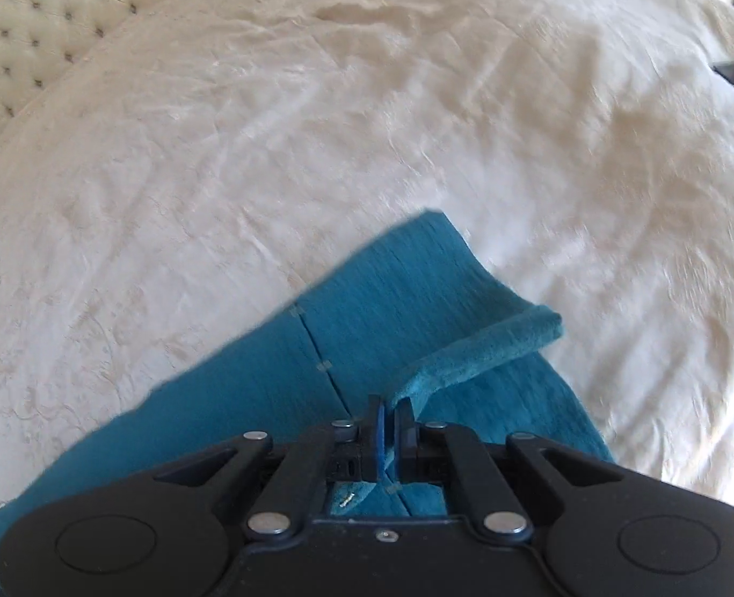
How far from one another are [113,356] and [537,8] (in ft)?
1.846

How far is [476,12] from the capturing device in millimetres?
356

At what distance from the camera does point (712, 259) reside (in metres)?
0.195

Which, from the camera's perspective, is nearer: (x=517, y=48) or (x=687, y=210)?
(x=687, y=210)

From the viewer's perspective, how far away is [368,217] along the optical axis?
327mm

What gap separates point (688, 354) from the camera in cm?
18.7

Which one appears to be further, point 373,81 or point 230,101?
point 230,101

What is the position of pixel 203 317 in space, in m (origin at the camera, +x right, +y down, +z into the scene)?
(-0.140, 0.015, 0.323)

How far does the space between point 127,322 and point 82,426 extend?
0.376 ft

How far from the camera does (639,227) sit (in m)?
0.239

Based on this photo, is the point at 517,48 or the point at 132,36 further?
the point at 132,36

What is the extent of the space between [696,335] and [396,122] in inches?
12.67

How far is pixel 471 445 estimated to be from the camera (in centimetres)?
8.6

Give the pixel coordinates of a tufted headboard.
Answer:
(20, 42)

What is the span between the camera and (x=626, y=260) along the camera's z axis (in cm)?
23.4

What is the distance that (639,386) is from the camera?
19.6 cm

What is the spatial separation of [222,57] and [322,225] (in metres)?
0.581

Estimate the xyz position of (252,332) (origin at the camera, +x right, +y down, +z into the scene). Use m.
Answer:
(-0.079, 0.023, 0.265)
